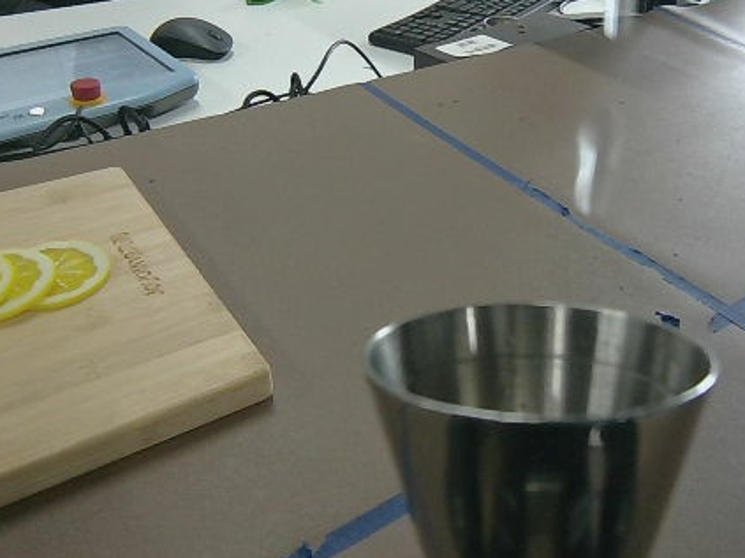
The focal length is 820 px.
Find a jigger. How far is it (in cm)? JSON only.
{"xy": [539, 453], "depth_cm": 10.0}
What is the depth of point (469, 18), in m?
1.165
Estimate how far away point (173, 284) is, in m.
0.432
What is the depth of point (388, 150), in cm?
61.9
